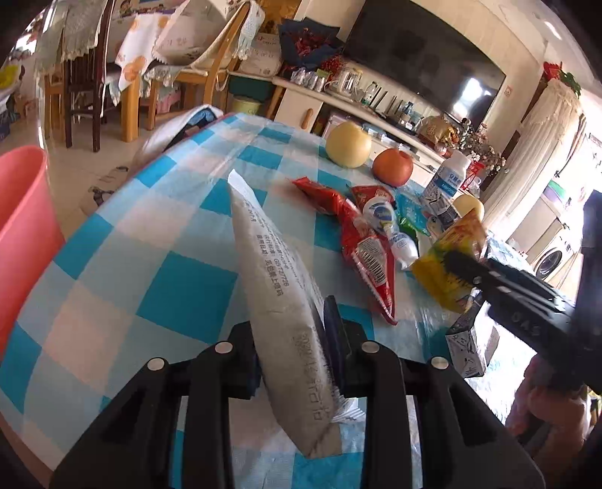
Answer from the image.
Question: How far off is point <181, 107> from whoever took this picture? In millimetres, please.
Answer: 1455 millimetres

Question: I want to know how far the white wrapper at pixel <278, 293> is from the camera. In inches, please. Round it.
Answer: 3 inches

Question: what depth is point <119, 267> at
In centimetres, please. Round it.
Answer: 13 centimetres

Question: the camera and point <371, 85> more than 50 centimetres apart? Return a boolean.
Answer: True

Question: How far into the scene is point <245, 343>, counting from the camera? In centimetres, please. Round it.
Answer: 8 centimetres

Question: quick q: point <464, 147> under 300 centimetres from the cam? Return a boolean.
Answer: True

